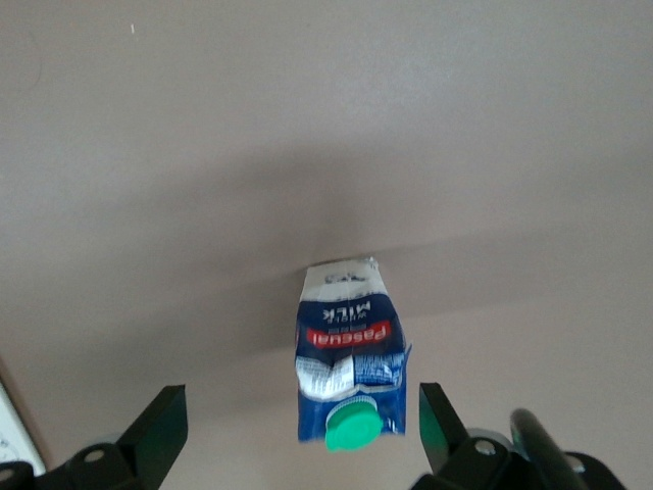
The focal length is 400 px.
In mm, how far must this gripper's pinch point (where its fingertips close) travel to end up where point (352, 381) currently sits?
66

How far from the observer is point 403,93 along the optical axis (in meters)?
0.362

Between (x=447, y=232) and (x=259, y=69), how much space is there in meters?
0.239

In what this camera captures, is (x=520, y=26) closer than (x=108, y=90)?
Yes

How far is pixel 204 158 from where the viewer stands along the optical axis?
1.264 ft

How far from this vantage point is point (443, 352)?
0.444 metres

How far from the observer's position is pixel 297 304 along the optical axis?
43.1 cm

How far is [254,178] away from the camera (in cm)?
39.0

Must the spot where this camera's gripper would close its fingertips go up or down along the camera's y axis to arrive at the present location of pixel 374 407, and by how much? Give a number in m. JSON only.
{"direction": "down", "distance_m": 0.035}

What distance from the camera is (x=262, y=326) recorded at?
0.440 metres

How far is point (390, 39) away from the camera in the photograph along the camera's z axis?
349mm

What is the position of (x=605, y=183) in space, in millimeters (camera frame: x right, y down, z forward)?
(270, -62, 382)

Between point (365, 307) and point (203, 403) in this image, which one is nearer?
point (365, 307)

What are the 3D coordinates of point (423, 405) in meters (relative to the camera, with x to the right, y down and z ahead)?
(0.034, 0.056, 0.139)

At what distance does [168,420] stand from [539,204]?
38.2 centimetres

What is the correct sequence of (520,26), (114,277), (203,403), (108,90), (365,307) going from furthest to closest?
(203,403), (114,277), (108,90), (520,26), (365,307)

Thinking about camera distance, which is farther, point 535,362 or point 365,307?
point 535,362

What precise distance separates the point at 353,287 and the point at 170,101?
244mm

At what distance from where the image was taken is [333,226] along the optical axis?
403 mm

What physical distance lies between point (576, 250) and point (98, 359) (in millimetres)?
544

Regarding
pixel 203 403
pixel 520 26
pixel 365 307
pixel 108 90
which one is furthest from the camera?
pixel 203 403

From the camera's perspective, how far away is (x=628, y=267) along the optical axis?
0.408m

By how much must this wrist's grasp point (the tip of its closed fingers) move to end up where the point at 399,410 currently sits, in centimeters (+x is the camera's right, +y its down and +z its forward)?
(5.4, 4.0, 7.5)

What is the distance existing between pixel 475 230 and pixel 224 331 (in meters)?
0.292

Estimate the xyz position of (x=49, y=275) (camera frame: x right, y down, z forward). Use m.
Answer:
(-0.305, 0.031, 0.427)

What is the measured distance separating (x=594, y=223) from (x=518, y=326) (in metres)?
0.131

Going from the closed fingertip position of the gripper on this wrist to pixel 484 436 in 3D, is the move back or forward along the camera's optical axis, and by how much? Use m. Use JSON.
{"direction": "back", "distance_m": 0.049}
